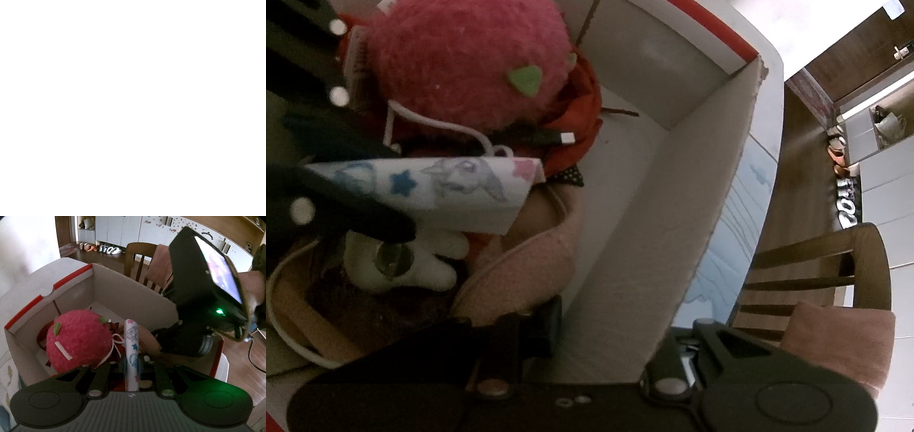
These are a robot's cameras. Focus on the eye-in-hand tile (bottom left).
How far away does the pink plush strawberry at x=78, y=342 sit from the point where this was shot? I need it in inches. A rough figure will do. 5 in
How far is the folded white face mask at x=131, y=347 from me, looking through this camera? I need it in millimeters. 125 mm
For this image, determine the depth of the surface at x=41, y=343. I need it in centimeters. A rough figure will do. 20 cm
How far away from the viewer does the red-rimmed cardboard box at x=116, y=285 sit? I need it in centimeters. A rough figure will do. 22 cm
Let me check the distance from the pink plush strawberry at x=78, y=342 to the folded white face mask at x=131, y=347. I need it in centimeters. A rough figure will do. 6 cm
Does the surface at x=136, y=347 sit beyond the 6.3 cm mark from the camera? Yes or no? Yes
